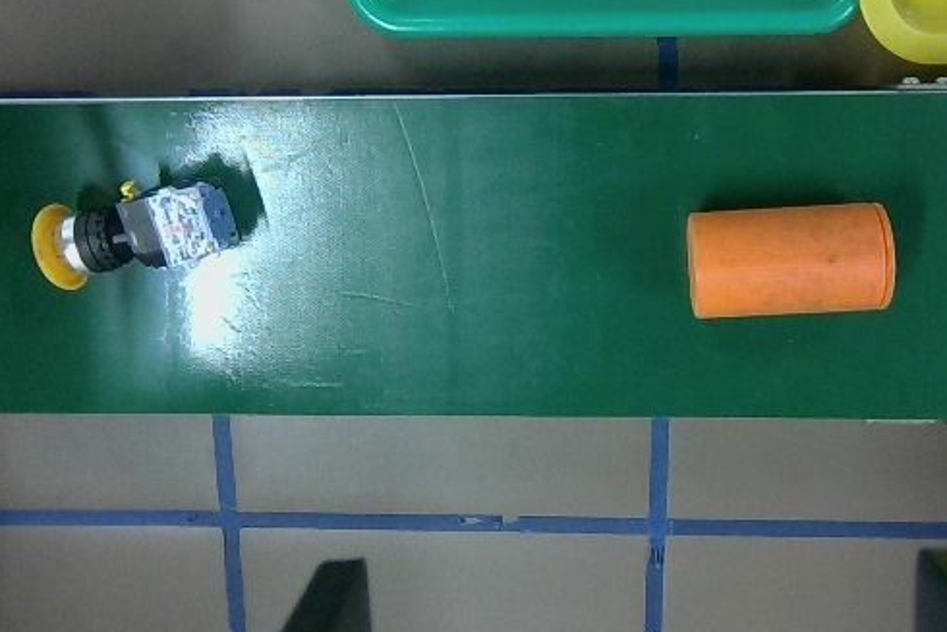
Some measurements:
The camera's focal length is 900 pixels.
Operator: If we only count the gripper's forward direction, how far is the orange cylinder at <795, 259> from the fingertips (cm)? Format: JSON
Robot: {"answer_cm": 22.2}
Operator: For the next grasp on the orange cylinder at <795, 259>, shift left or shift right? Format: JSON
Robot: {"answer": "right"}
